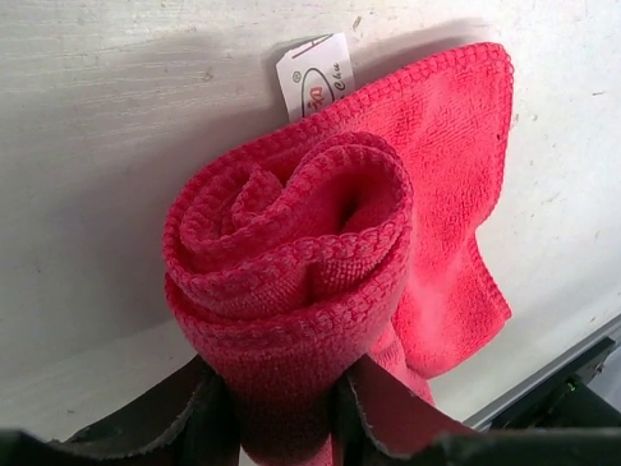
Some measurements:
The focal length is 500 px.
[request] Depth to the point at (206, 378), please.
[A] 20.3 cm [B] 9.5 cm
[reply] B
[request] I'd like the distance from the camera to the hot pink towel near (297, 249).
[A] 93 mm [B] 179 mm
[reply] A
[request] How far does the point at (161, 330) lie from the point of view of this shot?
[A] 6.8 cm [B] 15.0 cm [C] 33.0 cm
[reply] B
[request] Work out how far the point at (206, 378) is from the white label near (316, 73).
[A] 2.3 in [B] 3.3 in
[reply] B
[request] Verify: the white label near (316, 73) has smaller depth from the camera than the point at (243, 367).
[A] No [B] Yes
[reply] A
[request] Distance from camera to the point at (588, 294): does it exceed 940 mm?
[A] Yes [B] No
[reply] B
